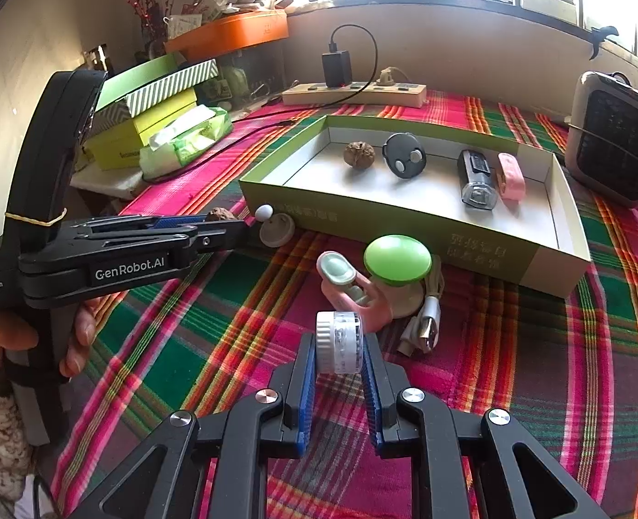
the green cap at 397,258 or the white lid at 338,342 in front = the white lid
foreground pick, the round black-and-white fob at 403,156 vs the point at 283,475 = the point at 283,475
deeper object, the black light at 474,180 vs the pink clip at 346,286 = the black light
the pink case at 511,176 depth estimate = 18.0 cm
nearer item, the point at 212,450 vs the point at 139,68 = the point at 212,450
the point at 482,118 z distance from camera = 33.4 cm
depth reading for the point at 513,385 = 10.4 cm
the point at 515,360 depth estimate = 11.2 cm
